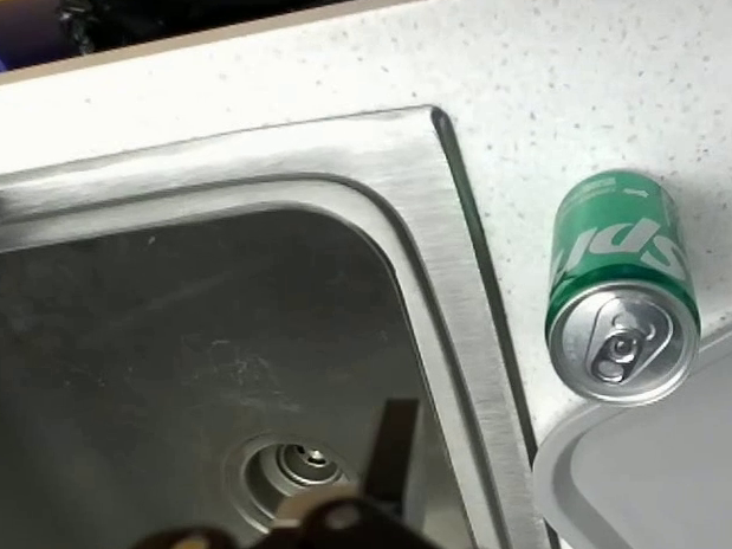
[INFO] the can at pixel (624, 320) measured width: 2.0 inches.
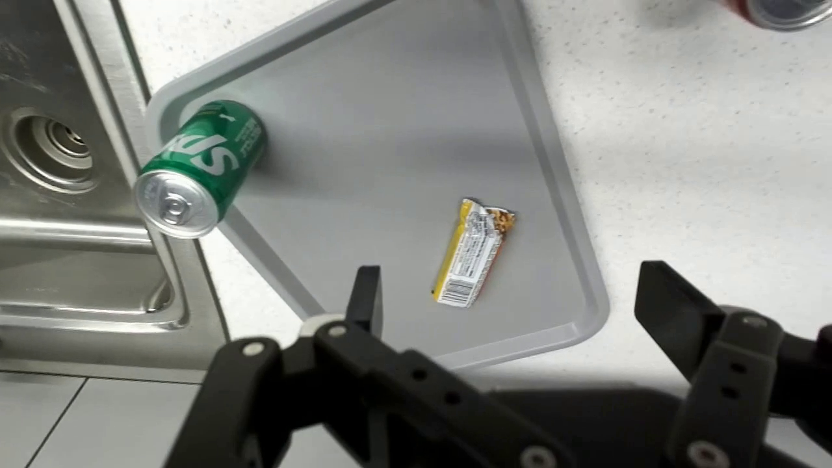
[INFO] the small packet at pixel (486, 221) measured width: 1.7 inches.
